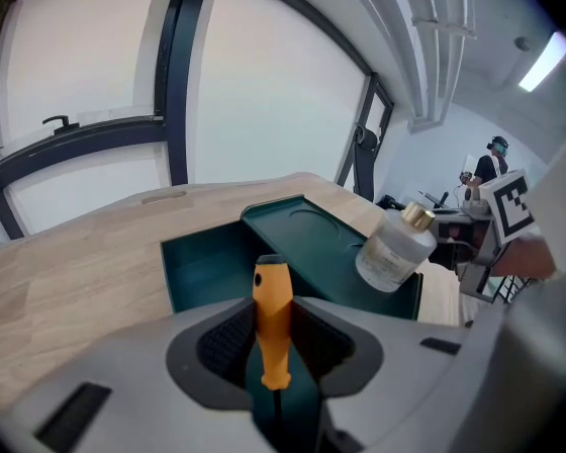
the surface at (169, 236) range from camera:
22cm
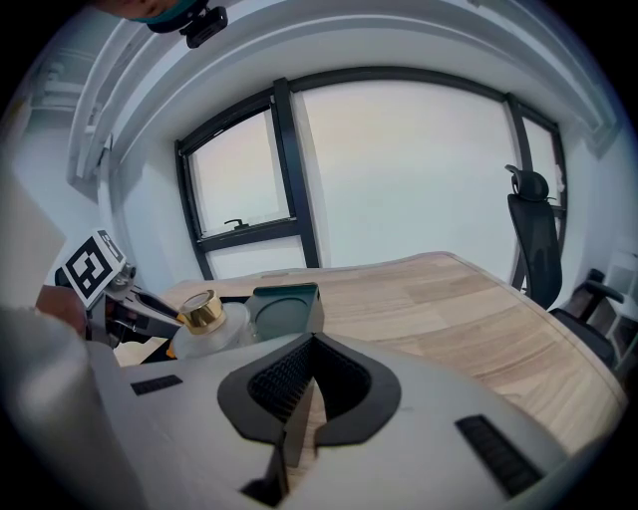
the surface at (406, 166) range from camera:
67cm
